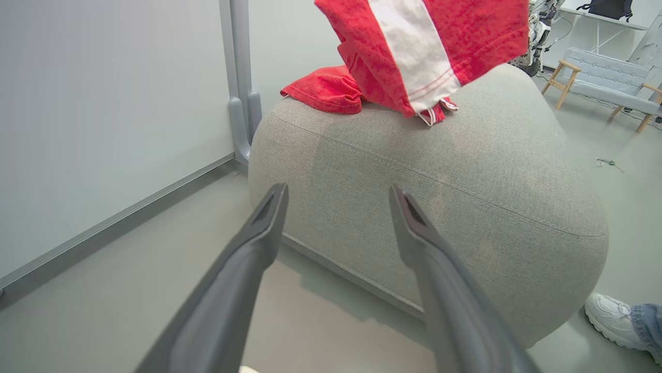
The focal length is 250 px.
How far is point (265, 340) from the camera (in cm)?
43.0
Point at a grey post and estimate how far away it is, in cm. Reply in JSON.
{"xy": [238, 78], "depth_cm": 64.3}
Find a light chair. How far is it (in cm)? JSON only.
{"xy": [600, 86], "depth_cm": 159.4}
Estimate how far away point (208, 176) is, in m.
0.743
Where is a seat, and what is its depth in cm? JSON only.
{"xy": [424, 196], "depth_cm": 32.3}
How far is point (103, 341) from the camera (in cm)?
38.8
